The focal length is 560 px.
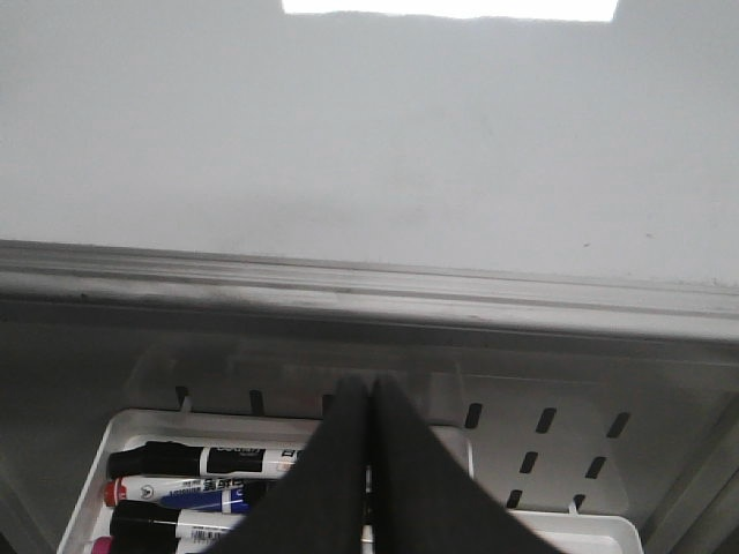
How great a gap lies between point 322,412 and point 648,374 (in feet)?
0.626

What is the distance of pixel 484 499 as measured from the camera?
0.234ft

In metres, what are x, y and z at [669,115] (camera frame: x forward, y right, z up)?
(0.210, 0.109, 0.055)

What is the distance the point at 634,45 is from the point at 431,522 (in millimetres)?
204

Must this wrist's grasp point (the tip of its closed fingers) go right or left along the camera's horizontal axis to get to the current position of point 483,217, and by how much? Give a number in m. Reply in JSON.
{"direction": "right", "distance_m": 0.040}

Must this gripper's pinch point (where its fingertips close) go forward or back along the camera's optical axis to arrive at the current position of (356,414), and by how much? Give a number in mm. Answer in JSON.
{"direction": "back", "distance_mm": 23}

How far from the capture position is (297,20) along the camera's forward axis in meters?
0.211

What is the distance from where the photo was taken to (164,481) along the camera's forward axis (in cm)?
31.4

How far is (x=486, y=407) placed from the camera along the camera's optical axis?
32.3cm

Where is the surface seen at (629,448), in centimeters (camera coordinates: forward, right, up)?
(34.5, 15.5, -11.1)

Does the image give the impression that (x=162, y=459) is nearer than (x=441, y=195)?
No

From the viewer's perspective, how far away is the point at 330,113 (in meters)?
0.211

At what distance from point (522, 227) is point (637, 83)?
69 millimetres

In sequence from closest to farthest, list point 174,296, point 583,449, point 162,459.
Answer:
point 174,296
point 162,459
point 583,449

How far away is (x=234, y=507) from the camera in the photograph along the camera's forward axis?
302 mm

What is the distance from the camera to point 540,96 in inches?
8.32

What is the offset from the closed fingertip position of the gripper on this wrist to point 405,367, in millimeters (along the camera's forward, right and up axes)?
(142, 14, -15)

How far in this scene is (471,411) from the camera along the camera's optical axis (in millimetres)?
326

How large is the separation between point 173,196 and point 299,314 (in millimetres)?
64

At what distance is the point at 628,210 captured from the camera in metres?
0.208

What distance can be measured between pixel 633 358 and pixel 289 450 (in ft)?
0.644

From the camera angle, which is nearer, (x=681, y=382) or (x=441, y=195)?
(x=441, y=195)

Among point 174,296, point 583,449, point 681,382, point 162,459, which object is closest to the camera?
point 174,296

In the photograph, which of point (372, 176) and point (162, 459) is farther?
point (162, 459)

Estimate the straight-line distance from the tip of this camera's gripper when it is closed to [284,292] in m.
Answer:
0.094

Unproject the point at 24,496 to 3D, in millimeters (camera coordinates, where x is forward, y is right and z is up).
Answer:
(417, -256, -170)

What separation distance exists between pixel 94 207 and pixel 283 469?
18.2 cm
